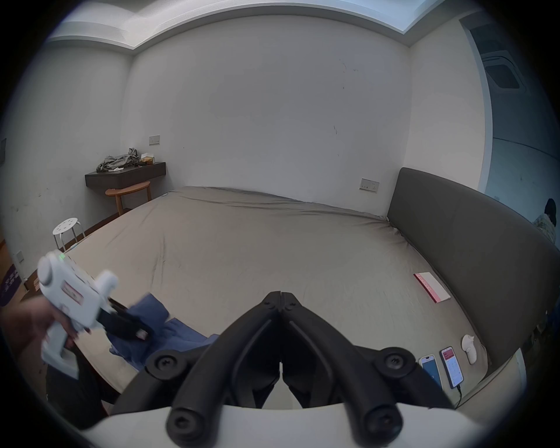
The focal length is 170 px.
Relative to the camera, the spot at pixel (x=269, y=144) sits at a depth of 126.4 cm.
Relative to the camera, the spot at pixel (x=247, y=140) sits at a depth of 126.6 cm.
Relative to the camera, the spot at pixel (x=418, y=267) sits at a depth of 69.0 cm.
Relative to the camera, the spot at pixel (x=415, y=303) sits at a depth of 46.5 cm.
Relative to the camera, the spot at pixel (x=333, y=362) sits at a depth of 4.7 cm.
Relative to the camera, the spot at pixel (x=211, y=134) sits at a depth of 126.4 cm.
